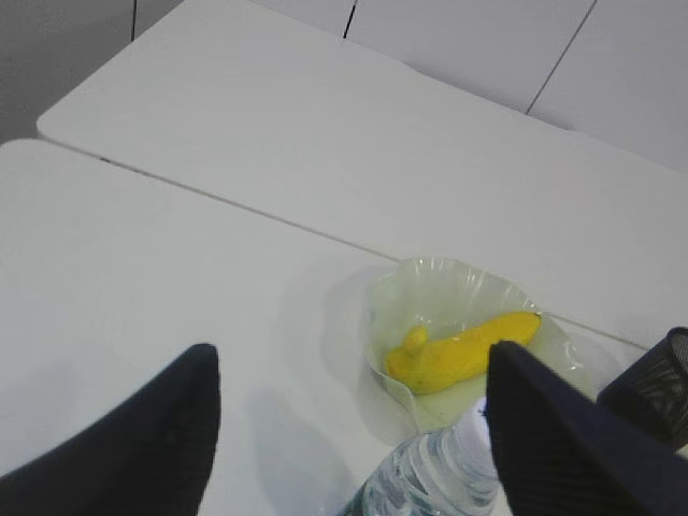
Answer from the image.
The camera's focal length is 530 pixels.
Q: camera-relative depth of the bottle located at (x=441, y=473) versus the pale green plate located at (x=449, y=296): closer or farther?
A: closer
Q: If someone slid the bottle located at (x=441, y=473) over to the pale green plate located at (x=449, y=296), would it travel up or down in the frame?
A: up
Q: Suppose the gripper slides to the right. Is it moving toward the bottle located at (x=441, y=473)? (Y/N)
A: Y
